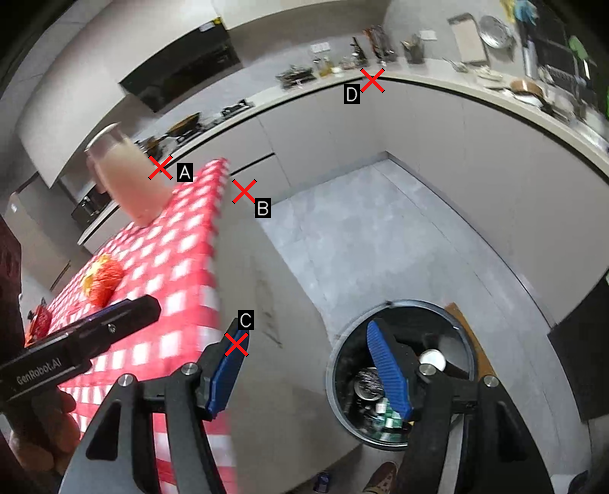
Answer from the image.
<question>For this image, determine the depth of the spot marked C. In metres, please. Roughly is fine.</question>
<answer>0.10 metres</answer>
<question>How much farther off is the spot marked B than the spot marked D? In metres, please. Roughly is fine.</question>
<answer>0.54 metres</answer>
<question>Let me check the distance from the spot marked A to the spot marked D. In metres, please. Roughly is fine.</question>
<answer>1.67 metres</answer>
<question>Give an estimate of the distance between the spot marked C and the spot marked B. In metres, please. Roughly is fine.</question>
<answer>1.83 metres</answer>
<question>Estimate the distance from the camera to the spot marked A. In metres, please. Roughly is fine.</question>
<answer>1.40 metres</answer>
